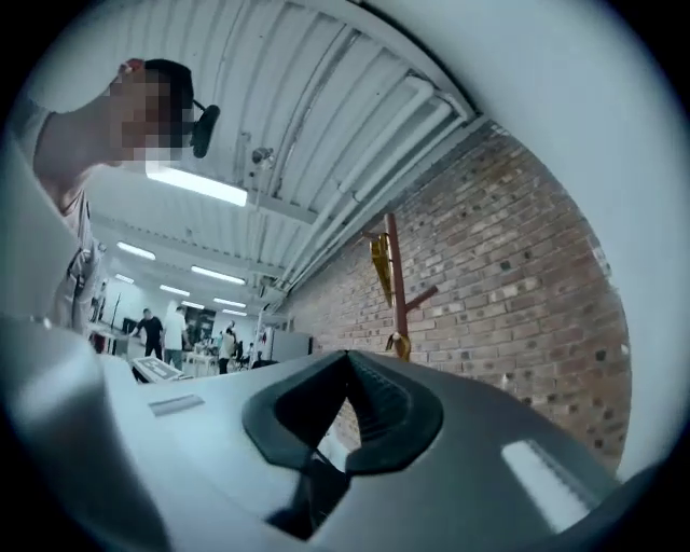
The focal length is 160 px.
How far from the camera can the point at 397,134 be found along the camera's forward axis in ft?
3.527

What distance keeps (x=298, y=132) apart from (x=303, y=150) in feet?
0.584

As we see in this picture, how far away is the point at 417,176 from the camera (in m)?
1.112

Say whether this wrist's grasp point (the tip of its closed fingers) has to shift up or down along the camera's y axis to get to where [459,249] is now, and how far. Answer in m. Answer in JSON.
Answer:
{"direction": "up", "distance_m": 0.184}

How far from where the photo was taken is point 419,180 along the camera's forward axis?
1.092 m

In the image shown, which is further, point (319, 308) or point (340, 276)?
point (319, 308)

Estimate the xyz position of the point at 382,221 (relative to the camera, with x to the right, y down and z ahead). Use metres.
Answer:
(0.286, -0.477, 1.403)

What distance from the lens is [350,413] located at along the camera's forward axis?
1.122 m

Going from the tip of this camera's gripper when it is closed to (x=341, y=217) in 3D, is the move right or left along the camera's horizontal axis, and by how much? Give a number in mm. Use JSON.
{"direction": "left", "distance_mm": 79}

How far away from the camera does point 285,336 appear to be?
74.94 inches

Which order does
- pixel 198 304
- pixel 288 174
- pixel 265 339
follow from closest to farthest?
1. pixel 288 174
2. pixel 265 339
3. pixel 198 304

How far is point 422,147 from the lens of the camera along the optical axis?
0.868 m

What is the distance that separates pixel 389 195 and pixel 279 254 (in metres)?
2.328

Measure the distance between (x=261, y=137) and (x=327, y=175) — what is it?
0.714 metres

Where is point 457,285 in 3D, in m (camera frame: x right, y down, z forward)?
(0.532, 0.051, 0.721)

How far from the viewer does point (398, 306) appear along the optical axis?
1.165 feet

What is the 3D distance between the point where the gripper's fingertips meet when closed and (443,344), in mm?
817

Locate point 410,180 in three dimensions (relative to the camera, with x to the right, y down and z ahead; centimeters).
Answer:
(48.6, -76.4, 116.9)

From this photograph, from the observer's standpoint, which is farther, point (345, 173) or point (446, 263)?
point (345, 173)

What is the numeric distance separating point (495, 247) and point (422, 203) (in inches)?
23.72

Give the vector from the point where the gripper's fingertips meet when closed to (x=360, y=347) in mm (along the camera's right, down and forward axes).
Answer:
(91, 533, 1135)

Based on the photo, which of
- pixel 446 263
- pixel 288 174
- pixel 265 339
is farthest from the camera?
pixel 265 339

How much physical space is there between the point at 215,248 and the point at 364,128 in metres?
3.261

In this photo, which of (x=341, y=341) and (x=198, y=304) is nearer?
(x=341, y=341)

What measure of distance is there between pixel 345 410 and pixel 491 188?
6.223 ft

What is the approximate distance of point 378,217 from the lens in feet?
4.784

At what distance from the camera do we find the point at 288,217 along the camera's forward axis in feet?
5.744
